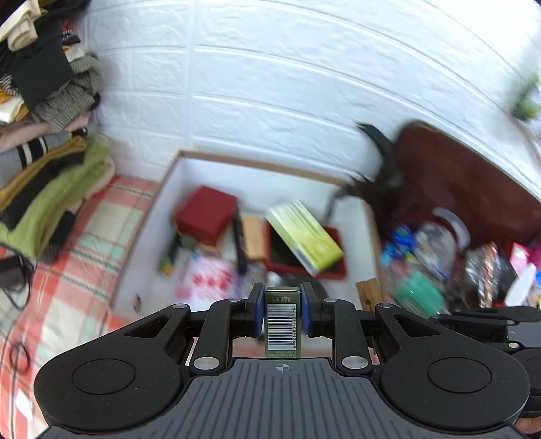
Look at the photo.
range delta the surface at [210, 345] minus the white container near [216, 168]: -12 inches
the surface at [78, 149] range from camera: 12 inches
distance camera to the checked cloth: 13 inches
